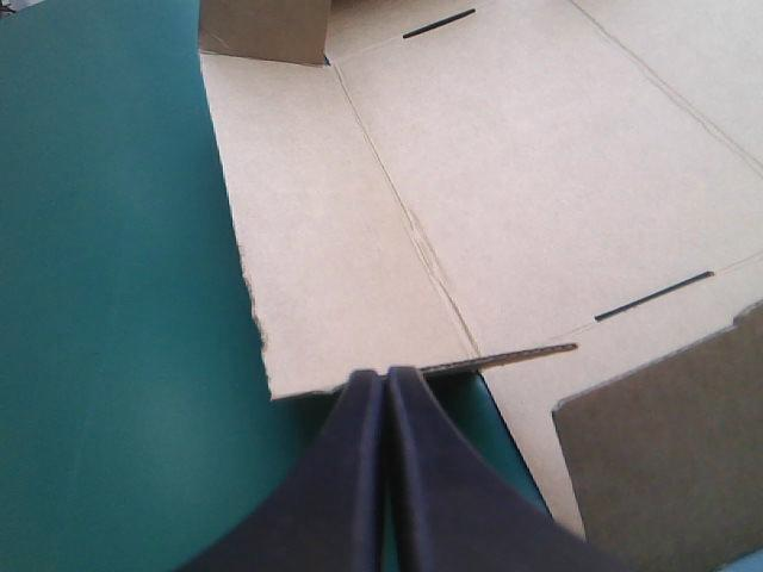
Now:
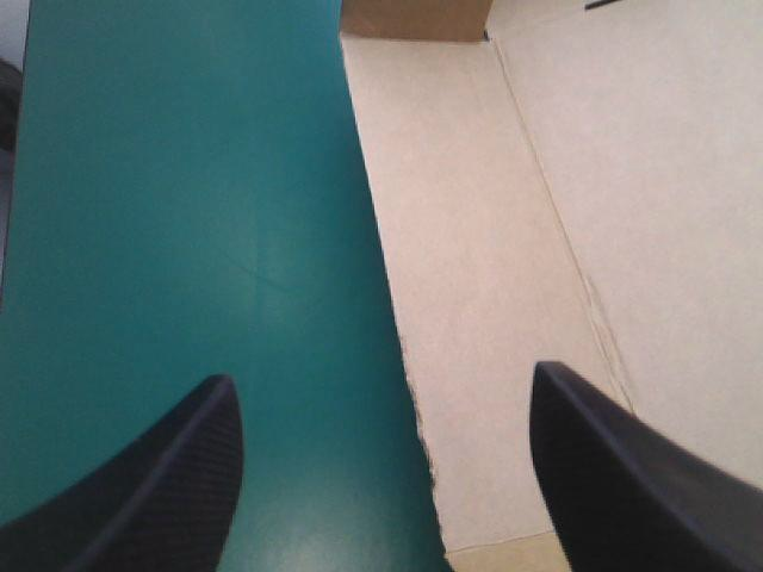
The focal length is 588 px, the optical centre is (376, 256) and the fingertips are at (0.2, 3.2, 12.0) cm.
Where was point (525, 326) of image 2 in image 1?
[354, 240]
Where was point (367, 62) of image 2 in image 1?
[222, 69]
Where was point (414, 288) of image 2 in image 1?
[253, 213]
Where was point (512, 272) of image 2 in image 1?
[344, 205]
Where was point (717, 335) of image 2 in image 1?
[512, 233]
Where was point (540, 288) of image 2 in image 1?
[369, 217]
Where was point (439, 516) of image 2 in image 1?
[267, 370]
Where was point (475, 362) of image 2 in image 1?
[307, 263]
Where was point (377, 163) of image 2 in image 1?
[226, 133]
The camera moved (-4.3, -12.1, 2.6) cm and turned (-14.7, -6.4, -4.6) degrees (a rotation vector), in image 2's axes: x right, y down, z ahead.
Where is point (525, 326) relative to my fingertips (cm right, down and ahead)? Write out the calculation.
In image 1: (354, 240)
Lens distortion: small
With the camera's turn undone = (354, 240) rotated by (14.7, 6.4, 4.6) degrees = (428, 85)
Disparity in y = 85 - 326 = -241 px
Pixels from centre = 85 - 256 = -171 px
Depth = (focal length * move down - pixels from centre * move ahead) / disparity = (588 * (-12.1) - (-171) * 2.6) / (-241) = (-7114.8 - (-444.6)) / (-241) = -6670.2 / (-241) = 27.7 cm
Right of the camera = (x - centre x) * depth / focal length = (525 - 376) * 27.7 / 588 = 7.0 cm
Down from the camera = (y - centre y) * depth / focal length = (326 - 256) * 27.7 / 588 = 3.3 cm
From the fingertips = (right, down, depth) - fingertips = (7.0, 3.3, 27.7) - (0.2, 3.2, 12.0) = (6.8, 0.1, 15.7) cm
Would closing now pinch that exact spot? no
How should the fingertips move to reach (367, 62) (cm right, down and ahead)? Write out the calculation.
In image 1: (222, 69)
Lens distortion: small
With the camera's turn undone = (222, 69) rotated by (14.7, 6.4, 4.6) degrees = (299, -120)
Disparity in y = -120 - 62 = -182 px
Pixels from centre = -120 - 256 = -376 px
Depth = (focal length * move down - pixels from centre * move ahead) / disparity = (588 * (-12.1) - (-376) * 2.6) / (-182) = (-7114.8 - (-977.6)) / (-182) = -6137.2 / (-182) = 33.7 cm
Right of the camera = (x - centre x) * depth / focal length = (367 - 376) * 33.7 / 588 = -0.5 cm
Down from the camera = (y - centre y) * depth / focal length = (62 - 256) * 33.7 / 588 = -11.1 cm
From the fingertips = (right, down, depth) - fingertips = (-0.5, -11.1, 33.7) - (0.2, 3.2, 12.0) = (-0.7, -14.3, 21.7) cm
Would closing now pinch that exact spot? no
